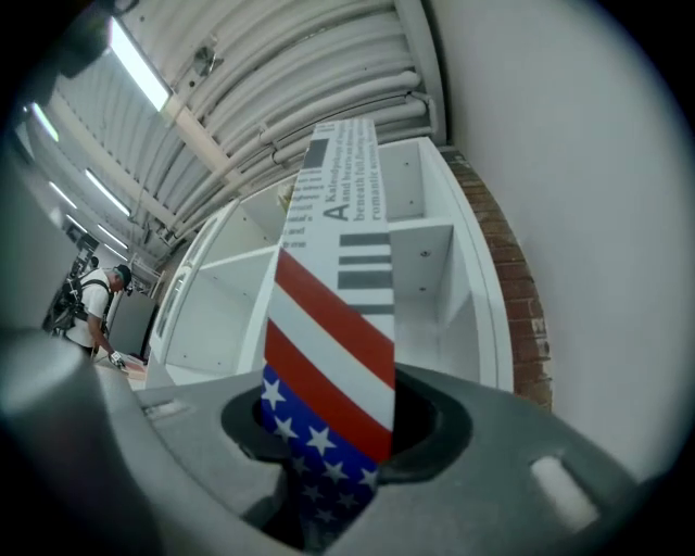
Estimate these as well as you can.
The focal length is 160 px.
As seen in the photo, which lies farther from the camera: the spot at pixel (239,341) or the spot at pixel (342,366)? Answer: the spot at pixel (239,341)
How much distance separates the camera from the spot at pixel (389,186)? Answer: 45.3 cm
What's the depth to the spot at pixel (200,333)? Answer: 42.0 cm
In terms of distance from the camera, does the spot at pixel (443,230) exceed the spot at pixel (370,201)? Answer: yep
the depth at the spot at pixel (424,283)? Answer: 31.9 cm
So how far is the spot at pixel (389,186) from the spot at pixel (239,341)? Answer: 75.7 cm
